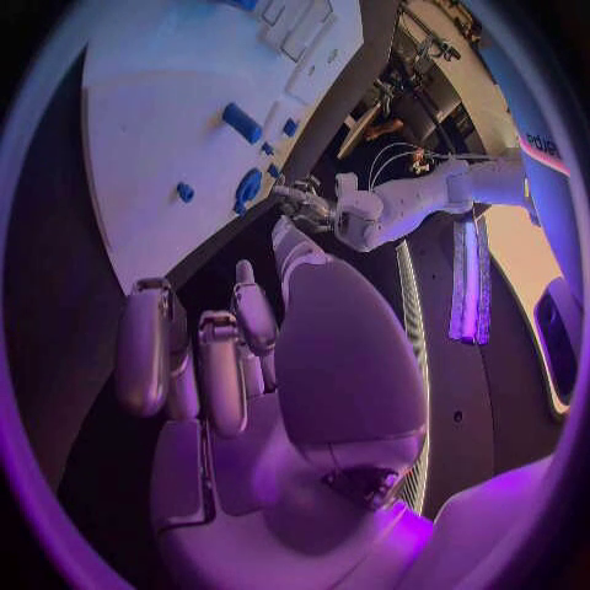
If I drew a straight line from the surface at column 181, row 213 to the surface at column 229, row 161, how long would it be, in inches? No need to be exact.
3 inches or so.
The surface at column 229, row 161 is it farther from camera than the surface at column 187, row 198?
Yes.
Depth difference? the surface at column 412, row 296 vs. the surface at column 144, row 234. In inches, please. No need to be exact.
64 inches, approximately.
